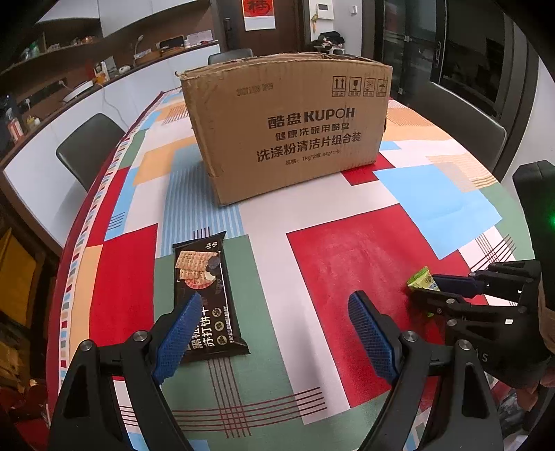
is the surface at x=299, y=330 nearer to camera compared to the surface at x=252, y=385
no

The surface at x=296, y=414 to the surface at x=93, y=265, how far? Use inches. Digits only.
11.5

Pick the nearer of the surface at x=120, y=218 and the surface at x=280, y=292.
surface at x=280, y=292

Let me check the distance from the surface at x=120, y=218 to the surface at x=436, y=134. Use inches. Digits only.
26.8

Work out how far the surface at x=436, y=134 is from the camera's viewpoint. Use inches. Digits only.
14.5

